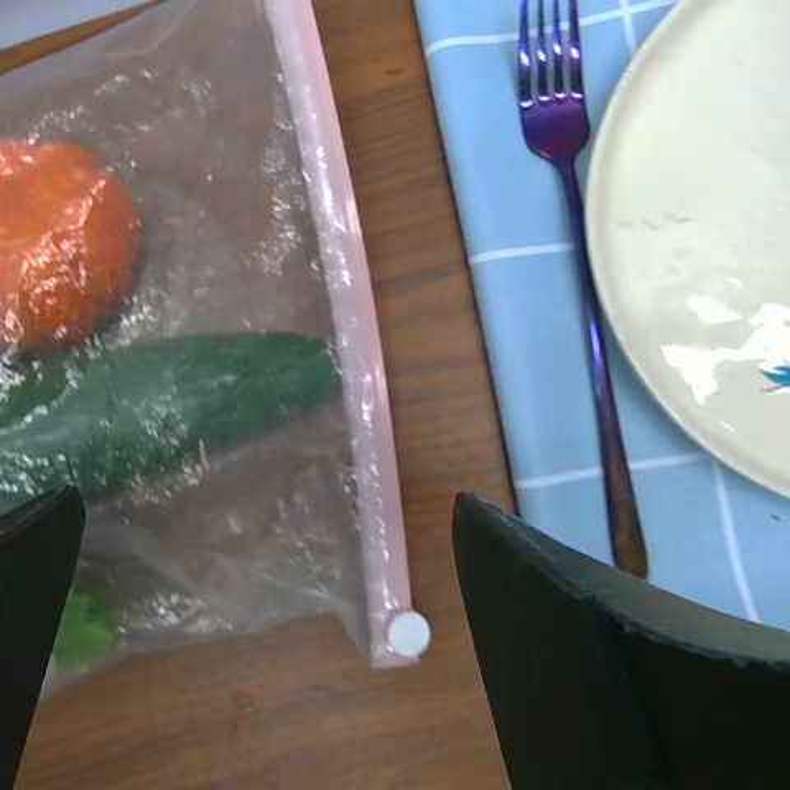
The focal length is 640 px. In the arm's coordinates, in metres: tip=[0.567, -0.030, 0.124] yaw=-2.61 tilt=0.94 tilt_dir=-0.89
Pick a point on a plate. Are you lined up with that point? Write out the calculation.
Plate: pixel (701, 201)
Where the gripper would land if it went straight down: (325, 485)
Gap right in the image ~ 0.134 m
Gap up in the image ~ 0.099 m
Image right, in the arm's axes = (cos(yaw), sin(yaw)) = (cos(-2.61), sin(-2.61)) = (-0.862, -0.507)
Image up, in the arm's axes = (-sin(yaw), cos(yaw)) = (0.507, -0.862)
Move = gap right * image right + gap up * image up = 0.134 * (-0.862, -0.507) + 0.099 * (0.507, -0.862) = (-0.065, -0.153) m
Goal = tip + move = (0.567, -0.030) + (-0.065, -0.153) = (0.502, -0.183) m
Length of the move = sqrt((-0.065)**2 + (-0.153)**2) = 0.166 m
Lined up (within 0.02 m)? 0.166 >= 0.02, so no
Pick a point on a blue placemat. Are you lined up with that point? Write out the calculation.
Blue placemat: pixel (729, 543)
Where the gripper would land if it went straight down: (325, 485)
Gap right in the image ~ 0.142 m
Gap up in the image ~ -0.020 m
Image right, in the arm's axes = (cos(yaw), sin(yaw)) = (cos(-2.61), sin(-2.61)) = (-0.862, -0.507)
Image up, in the arm's axes = (-sin(yaw), cos(yaw)) = (0.507, -0.862)
Move = gap right * image right + gap up * image up = 0.142 * (-0.862, -0.507) + (-0.020) * (0.507, -0.862) = (-0.133, -0.055) m
Goal = tip + move = (0.567, -0.030) + (-0.133, -0.055) = (0.434, -0.085) m
Length of the move = sqrt((-0.133)**2 + (-0.055)**2) = 0.144 m
Lined up (within 0.02 m)? 0.144 >= 0.02, so no
